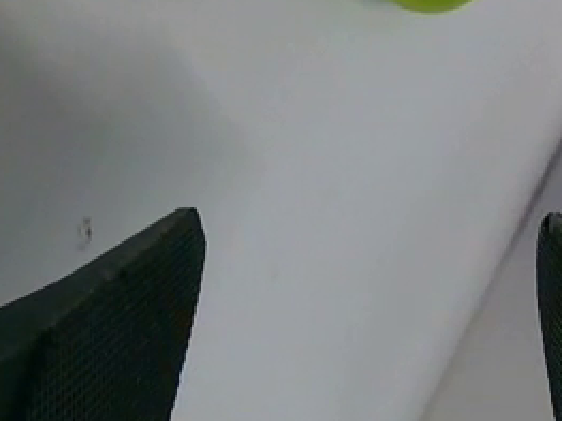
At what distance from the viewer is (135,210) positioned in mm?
204

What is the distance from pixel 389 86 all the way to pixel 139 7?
0.369 ft

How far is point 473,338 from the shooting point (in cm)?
39.9

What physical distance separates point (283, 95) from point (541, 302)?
113 millimetres

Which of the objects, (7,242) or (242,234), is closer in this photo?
(7,242)

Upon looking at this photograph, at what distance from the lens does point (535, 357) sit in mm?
380

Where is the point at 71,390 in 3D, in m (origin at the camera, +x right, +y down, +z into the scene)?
(-0.022, 0.019, 0.098)

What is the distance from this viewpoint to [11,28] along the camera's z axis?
0.162 meters

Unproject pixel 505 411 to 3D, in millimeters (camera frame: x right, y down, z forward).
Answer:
(100, 89, 374)

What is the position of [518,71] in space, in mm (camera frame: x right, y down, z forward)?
(104, -61, 355)

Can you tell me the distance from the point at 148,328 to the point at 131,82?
3.18 inches

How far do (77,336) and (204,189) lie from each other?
0.404 ft

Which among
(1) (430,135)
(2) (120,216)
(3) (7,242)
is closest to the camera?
(3) (7,242)

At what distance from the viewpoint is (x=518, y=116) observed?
0.371m

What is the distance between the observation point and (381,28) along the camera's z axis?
25.9 cm

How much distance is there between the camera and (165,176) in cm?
20.8

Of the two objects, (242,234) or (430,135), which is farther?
(430,135)

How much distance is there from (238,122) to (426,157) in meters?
0.112

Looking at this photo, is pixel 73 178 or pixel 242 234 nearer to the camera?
pixel 73 178

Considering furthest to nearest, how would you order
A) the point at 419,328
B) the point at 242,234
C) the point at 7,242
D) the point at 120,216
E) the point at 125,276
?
1. the point at 419,328
2. the point at 242,234
3. the point at 120,216
4. the point at 7,242
5. the point at 125,276

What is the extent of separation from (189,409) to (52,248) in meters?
0.079

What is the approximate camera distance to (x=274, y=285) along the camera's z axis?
26.1 centimetres

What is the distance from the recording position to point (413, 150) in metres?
0.303
